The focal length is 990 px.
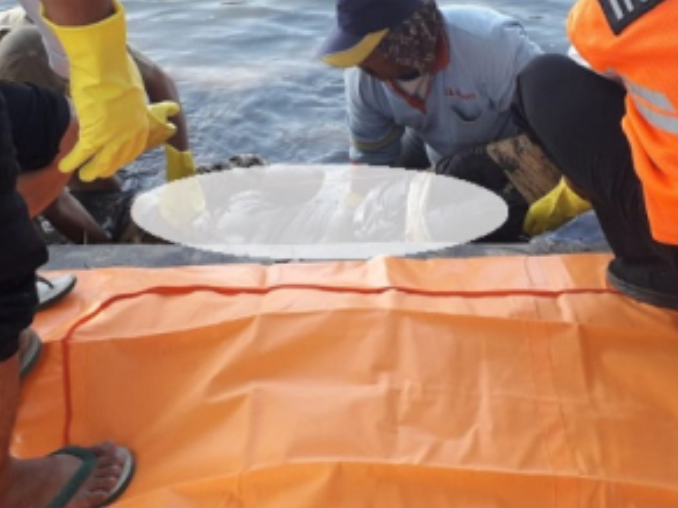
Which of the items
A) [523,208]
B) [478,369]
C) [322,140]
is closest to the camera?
[478,369]

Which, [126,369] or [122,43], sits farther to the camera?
[126,369]

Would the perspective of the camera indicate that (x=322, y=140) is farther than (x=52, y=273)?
Yes

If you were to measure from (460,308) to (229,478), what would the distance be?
0.68 m

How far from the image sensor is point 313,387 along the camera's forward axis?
202cm

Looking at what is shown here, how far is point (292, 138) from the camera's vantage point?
4.39 m

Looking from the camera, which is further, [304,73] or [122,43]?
[304,73]

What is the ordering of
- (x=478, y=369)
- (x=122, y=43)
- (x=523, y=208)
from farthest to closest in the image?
(x=523, y=208) → (x=478, y=369) → (x=122, y=43)

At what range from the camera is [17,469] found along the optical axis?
70.1 inches

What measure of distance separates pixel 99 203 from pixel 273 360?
1.87 m

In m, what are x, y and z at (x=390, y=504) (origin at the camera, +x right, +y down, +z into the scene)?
(0.09, 0.44, 1.76)

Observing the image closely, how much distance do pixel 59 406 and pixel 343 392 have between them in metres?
0.57

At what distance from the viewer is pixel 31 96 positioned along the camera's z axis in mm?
1844

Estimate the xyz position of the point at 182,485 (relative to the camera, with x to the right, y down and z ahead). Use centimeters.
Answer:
(-28, 41, 181)

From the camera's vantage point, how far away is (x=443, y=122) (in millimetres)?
3455

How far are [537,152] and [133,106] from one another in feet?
5.98

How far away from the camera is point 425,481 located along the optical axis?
181cm

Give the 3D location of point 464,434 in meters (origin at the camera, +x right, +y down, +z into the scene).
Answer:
(0.24, 0.35, 1.91)

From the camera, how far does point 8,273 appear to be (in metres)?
1.53

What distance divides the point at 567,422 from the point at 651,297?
464mm

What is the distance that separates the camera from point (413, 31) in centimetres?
310

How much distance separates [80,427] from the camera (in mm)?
1996

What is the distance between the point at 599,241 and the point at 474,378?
1129mm
